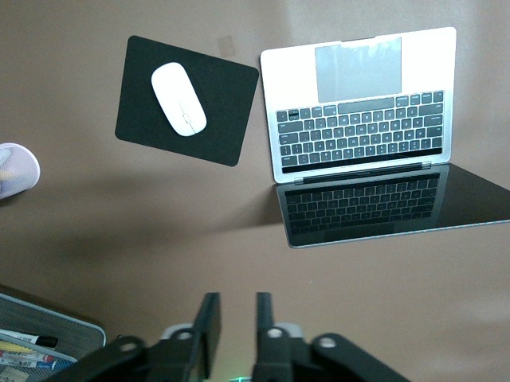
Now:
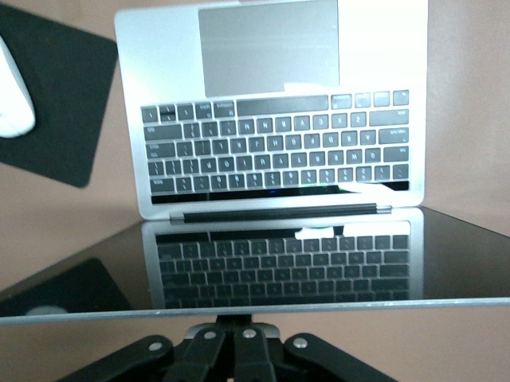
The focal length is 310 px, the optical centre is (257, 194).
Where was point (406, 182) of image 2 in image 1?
[440, 148]
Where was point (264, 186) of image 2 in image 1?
[353, 157]
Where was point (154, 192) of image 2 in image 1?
[284, 165]
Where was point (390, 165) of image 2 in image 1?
[431, 138]
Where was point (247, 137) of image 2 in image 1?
[344, 126]
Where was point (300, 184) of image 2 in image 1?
[376, 154]
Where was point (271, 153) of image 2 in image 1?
[358, 136]
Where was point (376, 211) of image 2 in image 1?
[421, 167]
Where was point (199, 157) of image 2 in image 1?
[313, 141]
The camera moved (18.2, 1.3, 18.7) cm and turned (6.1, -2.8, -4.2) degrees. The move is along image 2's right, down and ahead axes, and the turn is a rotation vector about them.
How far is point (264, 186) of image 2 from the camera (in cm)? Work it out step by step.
Same point in image 1: (353, 157)
Lens distortion: small
Corrected for the turn = (353, 157) rotated by (-6.1, 2.8, 4.2) degrees = (371, 198)
Parallax in x = 371 - 264 = 107 px
Pixels from centre = 371 - 257 = 114 px
Depth = (focal length * move right - pixels from centre * move ahead) / parallax = (310 * 18.2 - 114 * 18.7) / 107 = (5642 - 2131.8) / 107 = 3510.2 / 107 = 32.8 cm
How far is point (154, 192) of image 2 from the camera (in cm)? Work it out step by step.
Same point in image 1: (284, 165)
Lens distortion: small
Corrected for the turn = (284, 165) rotated by (-6.1, 2.8, 4.2) degrees = (300, 201)
Parallax in x = 300 - 154 = 146 px
Pixels from centre = 300 - 257 = 43 px
Depth = (focal length * move right - pixels from centre * move ahead) / parallax = (310 * 18.2 - 43 * 18.7) / 146 = (5642 - 804.1) / 146 = 4837.9 / 146 = 33.1 cm
